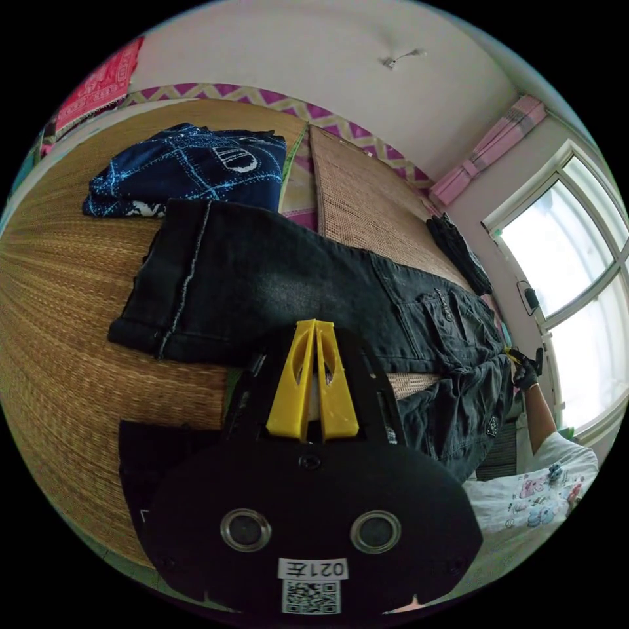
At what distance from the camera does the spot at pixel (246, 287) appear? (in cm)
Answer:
18.7 cm
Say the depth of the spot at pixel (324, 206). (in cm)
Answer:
37.4 cm
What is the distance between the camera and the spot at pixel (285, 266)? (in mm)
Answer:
224 mm
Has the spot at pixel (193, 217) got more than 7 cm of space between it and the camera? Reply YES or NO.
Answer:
YES
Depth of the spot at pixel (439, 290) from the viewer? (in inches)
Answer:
19.1 in
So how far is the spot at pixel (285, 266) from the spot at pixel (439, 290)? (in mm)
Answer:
490 mm
